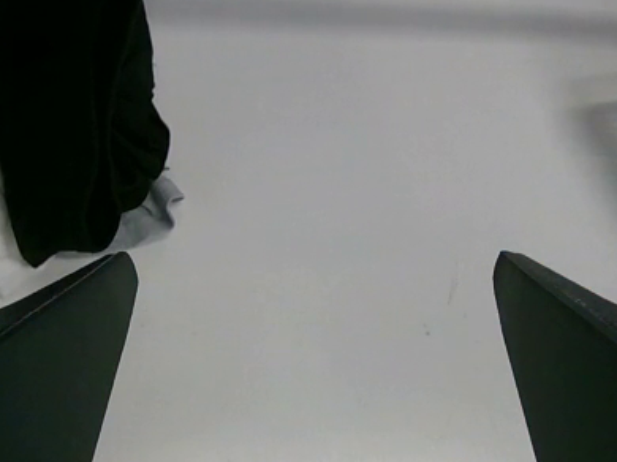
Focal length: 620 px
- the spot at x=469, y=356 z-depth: 18.0 inches
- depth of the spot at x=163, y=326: 16.4 inches
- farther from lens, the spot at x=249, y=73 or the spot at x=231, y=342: the spot at x=249, y=73
